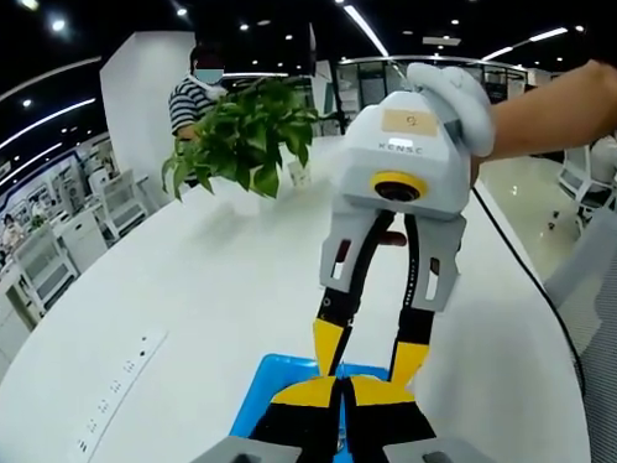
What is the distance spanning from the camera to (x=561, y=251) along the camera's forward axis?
136.4 centimetres

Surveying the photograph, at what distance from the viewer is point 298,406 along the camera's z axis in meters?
0.075

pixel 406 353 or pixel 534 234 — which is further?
pixel 534 234

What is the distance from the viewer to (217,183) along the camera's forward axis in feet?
3.596

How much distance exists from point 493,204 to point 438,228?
0.517m

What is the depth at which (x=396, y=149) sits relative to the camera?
0.104 metres

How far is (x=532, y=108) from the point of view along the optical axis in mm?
140

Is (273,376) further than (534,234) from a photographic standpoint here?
No

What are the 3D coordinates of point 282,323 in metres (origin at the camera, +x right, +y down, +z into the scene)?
(-0.037, 0.122, 0.335)

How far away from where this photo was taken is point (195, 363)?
29.4 cm

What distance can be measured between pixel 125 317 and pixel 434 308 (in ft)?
1.725

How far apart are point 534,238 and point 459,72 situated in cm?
236.2

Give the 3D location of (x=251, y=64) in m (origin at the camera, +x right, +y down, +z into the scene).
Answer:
(-1.229, -3.343, 4.412)

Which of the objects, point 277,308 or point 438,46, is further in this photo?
point 438,46

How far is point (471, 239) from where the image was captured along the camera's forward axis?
0.414 m

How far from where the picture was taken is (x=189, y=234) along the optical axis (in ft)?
2.192

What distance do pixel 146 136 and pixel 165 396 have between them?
10.012ft

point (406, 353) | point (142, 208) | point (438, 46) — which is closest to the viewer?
point (406, 353)

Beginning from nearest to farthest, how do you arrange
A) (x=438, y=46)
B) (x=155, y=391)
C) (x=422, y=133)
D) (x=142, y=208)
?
1. (x=422, y=133)
2. (x=155, y=391)
3. (x=142, y=208)
4. (x=438, y=46)

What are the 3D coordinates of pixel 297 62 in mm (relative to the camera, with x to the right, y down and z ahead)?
(-336, -3483, 4592)

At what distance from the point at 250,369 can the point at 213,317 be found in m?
0.124

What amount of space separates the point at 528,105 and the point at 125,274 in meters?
0.806

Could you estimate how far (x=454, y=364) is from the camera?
224 millimetres
